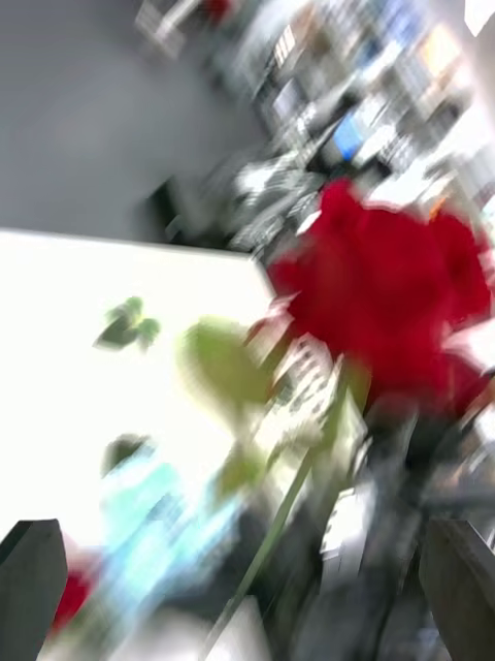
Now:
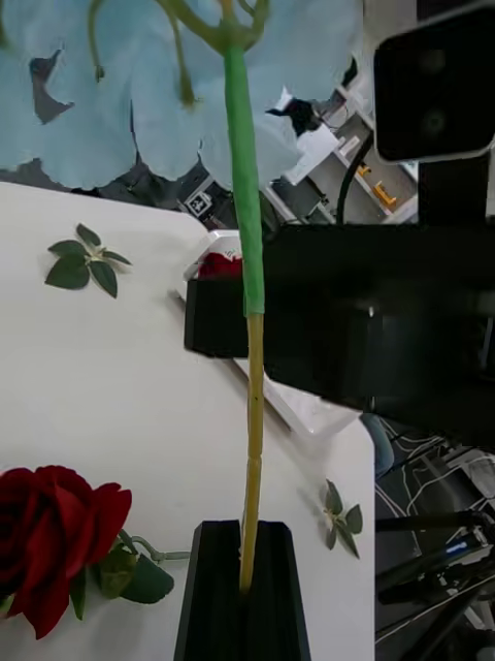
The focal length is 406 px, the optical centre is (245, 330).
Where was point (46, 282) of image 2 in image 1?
[95, 346]
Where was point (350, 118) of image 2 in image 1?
[447, 156]
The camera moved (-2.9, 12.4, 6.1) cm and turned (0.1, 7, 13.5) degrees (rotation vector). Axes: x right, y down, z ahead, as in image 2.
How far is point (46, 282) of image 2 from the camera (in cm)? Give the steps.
Same point in image 1: (95, 346)
Lens distortion: small
Corrected for the turn = (95, 346) rotated by (-0.1, -7, -13.5) degrees = (45, 390)
Parallax in y = 390 − 282 = 108 px
Pixels from centre = 390 − 330 = 60 px
Depth = (focal length × move down − pixels from centre × move ahead) ÷ parallax = (406 × 12.4 − 60 × 6.1) ÷ 108 = (5034.4 − 366) ÷ 108 = 4668.4 ÷ 108 = 43.2 cm
